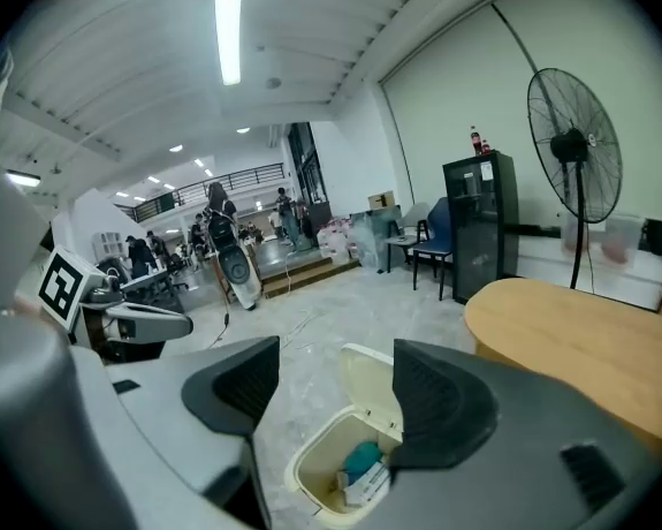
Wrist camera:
* **depth reading for pixel (288, 274):** 2.58 m
* **pixel (327, 151) vs pixel (197, 345) closest:** pixel (197, 345)
* **depth to pixel (468, 259):** 1.02 m
* **nearest pick (pixel (287, 340), pixel (231, 142)):** pixel (287, 340)
